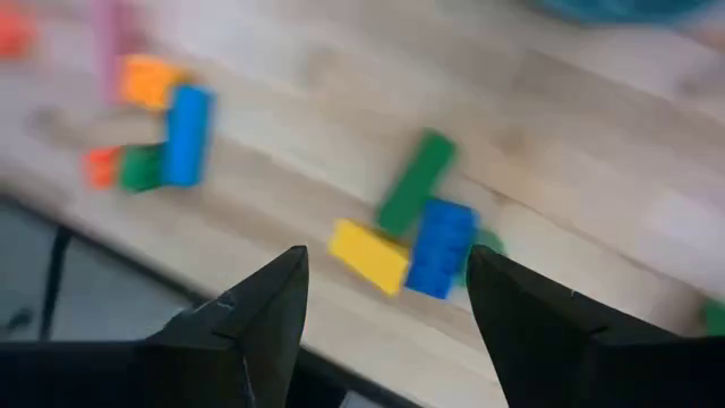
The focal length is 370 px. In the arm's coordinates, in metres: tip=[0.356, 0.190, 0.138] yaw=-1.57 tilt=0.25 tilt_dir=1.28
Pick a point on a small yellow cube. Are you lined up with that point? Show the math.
Small yellow cube: pixel (374, 255)
Going straight down, the gripper lands at: (429, 169)
Gap right in the picture ≈ -0.034 m
Gap up in the picture ≈ -0.060 m
Picture right, in the arm's axes = (cos(yaw), sin(yaw)) = (cos(-1.57), sin(-1.57)) = (0.001, -1.000)
Picture up, in the arm's axes = (-sin(yaw), cos(yaw)) = (1.000, 0.001)
Move = gap right × picture right + gap up × picture up = -0.034 × (0.001, -1.000) + (-0.060) × (1.000, 0.001) = (-0.060, 0.034) m
Target = tip + move = (0.356, 0.190) + (-0.060, 0.034) = (0.296, 0.224) m
Distance to move = √((-0.060)² + 0.034²) = 0.069 m
Lined up (within 0.02 m)? 0.069 ≥ 0.02, so no
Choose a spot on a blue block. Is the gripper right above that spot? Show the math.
Blue block: pixel (446, 234)
Going straight down, the gripper lands at: (429, 169)
Gap right in the picture ≈ 0.014 m
Gap up in the picture ≈ -0.040 m
Picture right, in the arm's axes = (cos(yaw), sin(yaw)) = (cos(-1.57), sin(-1.57)) = (0.001, -1.000)
Picture up, in the arm's axes = (-sin(yaw), cos(yaw)) = (1.000, 0.001)
Move = gap right × picture right + gap up × picture up = 0.014 × (0.001, -1.000) + (-0.040) × (1.000, 0.001) = (-0.040, -0.014) m
Target = tip + move = (0.356, 0.190) + (-0.040, -0.014) = (0.316, 0.176) m
Distance to move = √((-0.040)² + (-0.014)²) = 0.042 m
Lined up (within 0.02 m)? 0.042 ≥ 0.02, so no
